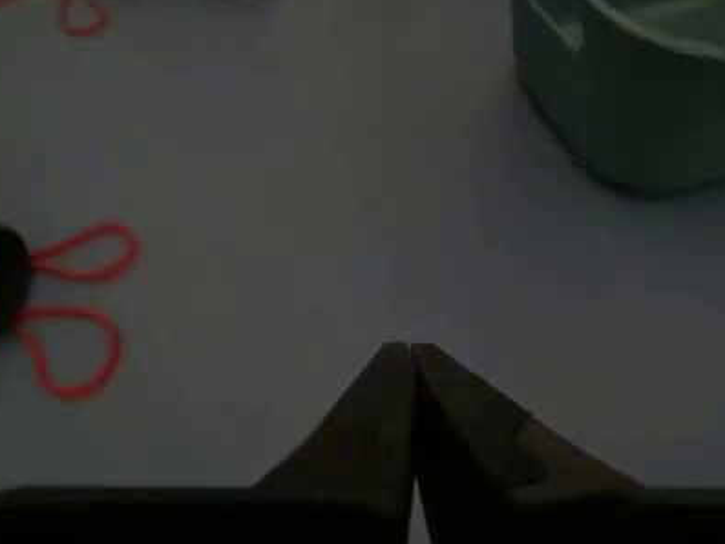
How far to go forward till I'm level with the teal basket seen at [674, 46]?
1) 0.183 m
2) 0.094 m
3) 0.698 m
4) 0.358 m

2

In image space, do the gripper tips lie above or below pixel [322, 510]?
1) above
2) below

1

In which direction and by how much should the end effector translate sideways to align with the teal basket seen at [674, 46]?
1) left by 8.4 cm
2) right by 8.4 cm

2

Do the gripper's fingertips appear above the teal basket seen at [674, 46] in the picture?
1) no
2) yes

1

